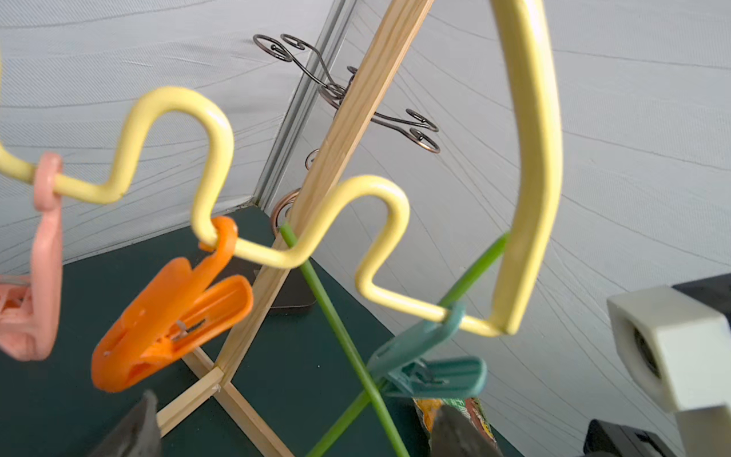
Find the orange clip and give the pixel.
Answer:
(170,310)

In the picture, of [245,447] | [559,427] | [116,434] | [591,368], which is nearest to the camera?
[116,434]

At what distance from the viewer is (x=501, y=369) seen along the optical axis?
2.266 feet

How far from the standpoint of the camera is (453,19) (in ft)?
1.92

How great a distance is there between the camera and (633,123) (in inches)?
21.26

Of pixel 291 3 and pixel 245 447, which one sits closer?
pixel 245 447

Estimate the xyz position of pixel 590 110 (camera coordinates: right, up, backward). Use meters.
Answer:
(0.283, 0.145, -0.552)

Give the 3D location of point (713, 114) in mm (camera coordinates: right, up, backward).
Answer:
(387, 123, -510)

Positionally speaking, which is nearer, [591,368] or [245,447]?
[245,447]

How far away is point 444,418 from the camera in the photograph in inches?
3.75

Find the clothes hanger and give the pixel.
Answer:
[530,83]

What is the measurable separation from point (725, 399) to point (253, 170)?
694 millimetres

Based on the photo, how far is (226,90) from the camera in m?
0.54

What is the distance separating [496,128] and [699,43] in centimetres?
21.8

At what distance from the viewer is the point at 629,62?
524mm

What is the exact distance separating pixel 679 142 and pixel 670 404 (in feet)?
1.61

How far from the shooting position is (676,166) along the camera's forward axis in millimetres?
535

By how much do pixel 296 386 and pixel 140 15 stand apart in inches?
17.87

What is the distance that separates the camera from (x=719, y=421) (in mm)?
151
